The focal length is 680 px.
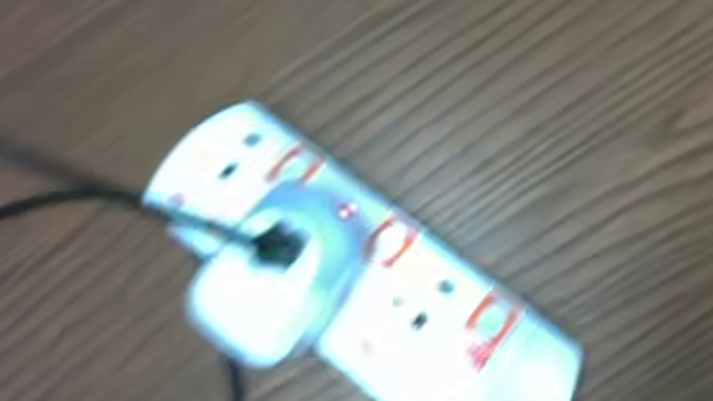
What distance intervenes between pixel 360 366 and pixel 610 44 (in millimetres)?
180

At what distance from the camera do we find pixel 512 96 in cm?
30.4

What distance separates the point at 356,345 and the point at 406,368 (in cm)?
2.3

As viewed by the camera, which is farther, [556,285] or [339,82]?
[339,82]

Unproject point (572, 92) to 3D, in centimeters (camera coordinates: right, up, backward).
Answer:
(9.8, 4.9, -29.7)

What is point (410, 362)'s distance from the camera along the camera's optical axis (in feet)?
0.89

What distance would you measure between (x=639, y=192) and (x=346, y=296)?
135 millimetres

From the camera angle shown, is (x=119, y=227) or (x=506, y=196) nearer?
(x=506, y=196)

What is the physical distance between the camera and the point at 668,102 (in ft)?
0.94

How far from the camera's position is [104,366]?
13.28 inches

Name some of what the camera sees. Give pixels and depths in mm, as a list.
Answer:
- socket (450, 358): 268 mm

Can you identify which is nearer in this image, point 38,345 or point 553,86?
point 553,86

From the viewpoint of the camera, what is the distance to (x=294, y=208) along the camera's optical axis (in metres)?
0.26

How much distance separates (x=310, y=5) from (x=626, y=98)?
157 mm

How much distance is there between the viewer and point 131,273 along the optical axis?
1.119 feet

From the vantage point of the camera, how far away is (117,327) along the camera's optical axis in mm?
339

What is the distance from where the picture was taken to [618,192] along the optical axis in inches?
11.22

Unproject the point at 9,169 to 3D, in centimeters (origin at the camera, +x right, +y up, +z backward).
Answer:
(-17.3, 1.5, -36.8)
